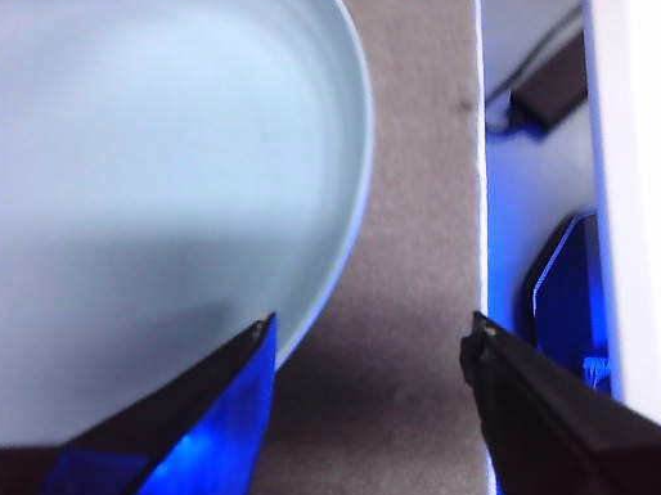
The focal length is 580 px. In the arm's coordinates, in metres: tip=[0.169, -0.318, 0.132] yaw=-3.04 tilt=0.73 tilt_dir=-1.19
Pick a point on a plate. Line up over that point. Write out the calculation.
Plate: pixel (163, 117)
Spot straight below the gripper: (440, 372)
Error right in the picture ≈ -0.096 m
Error up in the picture ≈ 0.095 m
Picture right, in the arm's axes = (cos(yaw), sin(yaw)) = (cos(-3.04), sin(-3.04)) = (-0.995, -0.101)
Picture up, in the arm's axes = (-sin(yaw), cos(yaw)) = (0.101, -0.995)
Move = error right × picture right + error up × picture up = -0.096 × (-0.995, -0.101) + 0.095 × (0.101, -0.995) = (0.105, -0.085) m
Target = tip + move = (0.169, -0.318) + (0.105, -0.085) = (0.274, -0.403) m
Distance to move = √(0.105² + (-0.085)²) = 0.135 m
Lined up before the move (within 0.02 m)? 0.135 ≥ 0.02, so no
